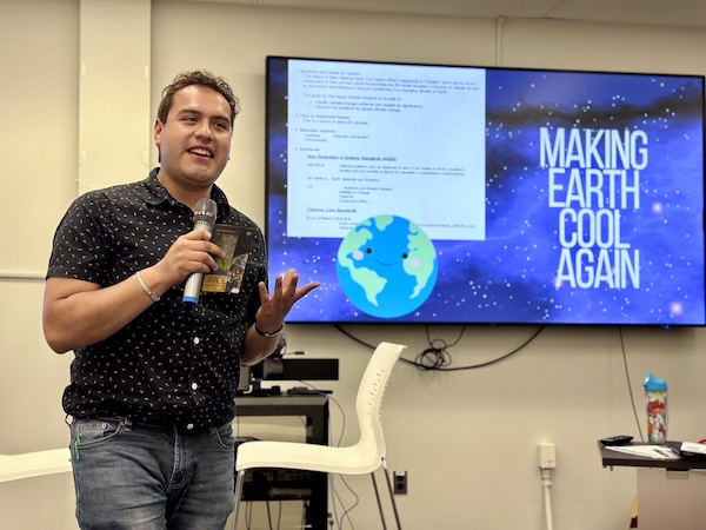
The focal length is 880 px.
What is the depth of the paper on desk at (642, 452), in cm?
281.7
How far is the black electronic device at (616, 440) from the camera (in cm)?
300.6
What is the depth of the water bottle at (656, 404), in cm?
305.3
